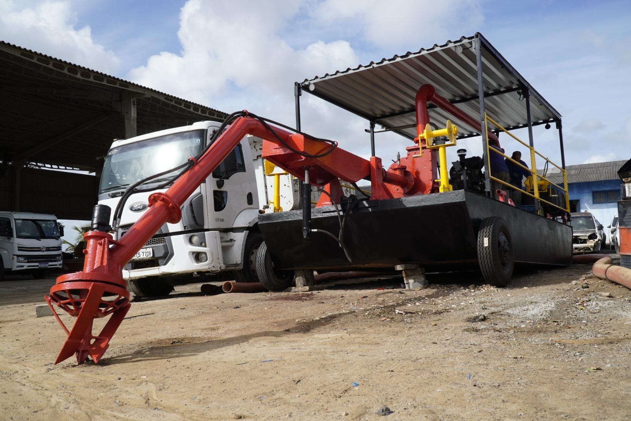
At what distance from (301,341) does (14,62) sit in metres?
13.8

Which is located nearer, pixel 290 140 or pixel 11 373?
pixel 11 373

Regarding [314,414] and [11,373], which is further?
[11,373]

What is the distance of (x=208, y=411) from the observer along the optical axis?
2725mm

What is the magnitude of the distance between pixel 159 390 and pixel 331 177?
12.9ft

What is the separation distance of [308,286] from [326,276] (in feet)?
4.41

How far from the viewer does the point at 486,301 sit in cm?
561

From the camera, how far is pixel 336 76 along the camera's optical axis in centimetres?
783

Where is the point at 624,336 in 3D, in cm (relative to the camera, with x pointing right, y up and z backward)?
(212, -86, -374)

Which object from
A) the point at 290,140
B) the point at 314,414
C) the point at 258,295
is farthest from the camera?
the point at 258,295

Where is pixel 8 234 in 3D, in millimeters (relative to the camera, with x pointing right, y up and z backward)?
(-10315, -816, -18344)

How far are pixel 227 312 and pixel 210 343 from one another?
1639mm

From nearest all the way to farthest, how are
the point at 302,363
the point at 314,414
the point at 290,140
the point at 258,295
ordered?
the point at 314,414
the point at 302,363
the point at 290,140
the point at 258,295

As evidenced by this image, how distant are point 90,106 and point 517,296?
17.7 metres

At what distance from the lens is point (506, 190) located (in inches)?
314

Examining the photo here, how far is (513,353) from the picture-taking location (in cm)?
343

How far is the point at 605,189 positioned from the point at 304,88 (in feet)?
99.8

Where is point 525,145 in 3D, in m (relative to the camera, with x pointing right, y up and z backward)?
(3.12, 0.97, -8.12)

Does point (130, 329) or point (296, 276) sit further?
point (296, 276)

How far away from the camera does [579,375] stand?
291 cm

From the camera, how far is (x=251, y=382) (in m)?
3.15

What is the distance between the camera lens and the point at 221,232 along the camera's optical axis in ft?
26.8

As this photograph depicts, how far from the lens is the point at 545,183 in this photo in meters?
9.31
